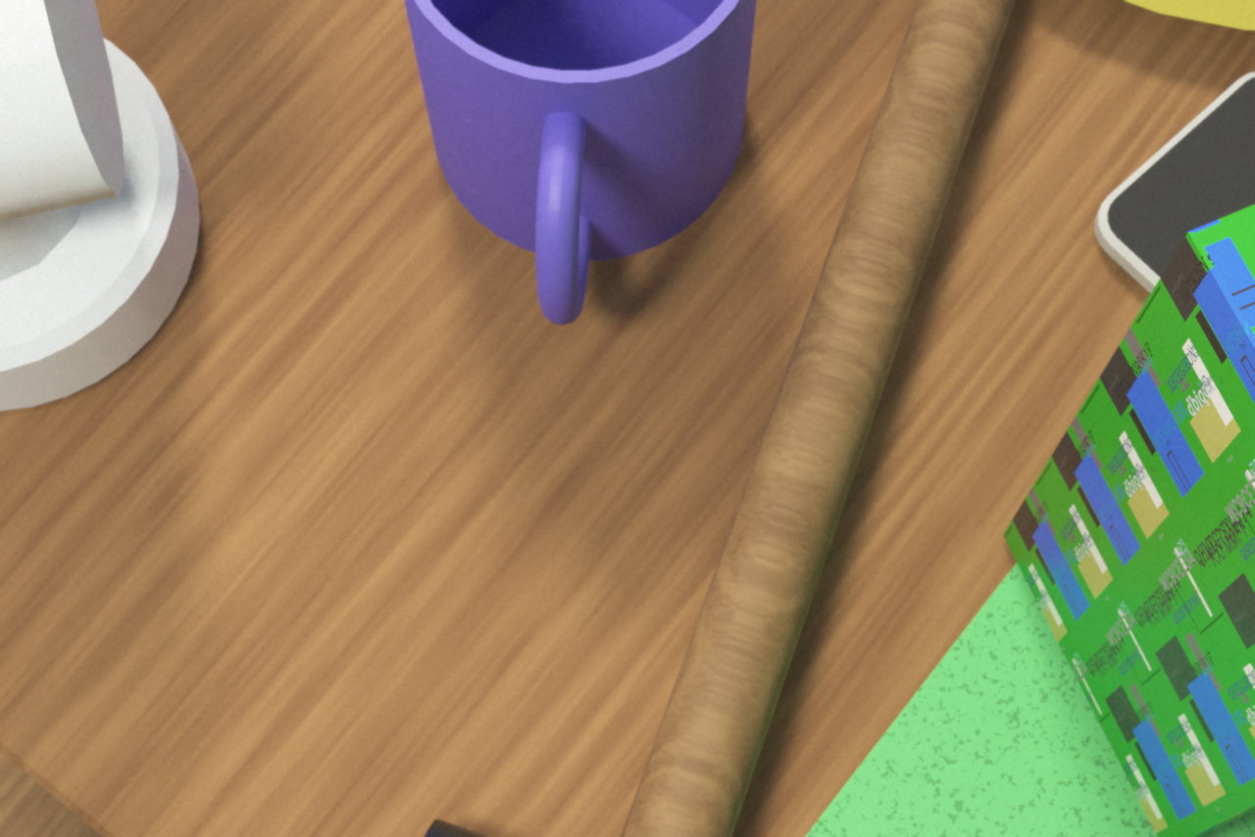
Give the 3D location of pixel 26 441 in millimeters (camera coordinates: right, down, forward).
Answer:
(-157, 6, 543)

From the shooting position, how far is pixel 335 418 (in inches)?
21.44

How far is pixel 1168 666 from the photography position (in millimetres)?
450

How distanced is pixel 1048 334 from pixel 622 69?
15.3 centimetres

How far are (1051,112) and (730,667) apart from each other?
0.615 feet

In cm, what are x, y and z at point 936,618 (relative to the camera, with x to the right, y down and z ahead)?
(7.8, 5.1, 52.6)

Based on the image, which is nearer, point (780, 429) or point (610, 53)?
point (780, 429)

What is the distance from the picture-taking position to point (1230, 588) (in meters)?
0.397

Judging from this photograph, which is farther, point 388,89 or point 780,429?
point 388,89

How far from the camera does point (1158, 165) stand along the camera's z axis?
0.557m

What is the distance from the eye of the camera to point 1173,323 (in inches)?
14.70

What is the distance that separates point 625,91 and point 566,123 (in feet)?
0.051

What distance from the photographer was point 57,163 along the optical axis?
1.491 feet

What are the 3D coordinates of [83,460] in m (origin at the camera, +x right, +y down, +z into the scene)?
(-0.142, 0.011, 0.541)

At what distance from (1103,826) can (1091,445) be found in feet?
0.386

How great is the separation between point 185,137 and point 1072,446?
262 millimetres

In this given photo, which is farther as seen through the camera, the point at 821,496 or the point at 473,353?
the point at 473,353

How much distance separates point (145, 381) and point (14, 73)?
12.7 centimetres

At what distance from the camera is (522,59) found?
574mm

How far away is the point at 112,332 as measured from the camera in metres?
0.528

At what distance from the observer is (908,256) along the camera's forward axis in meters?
0.533
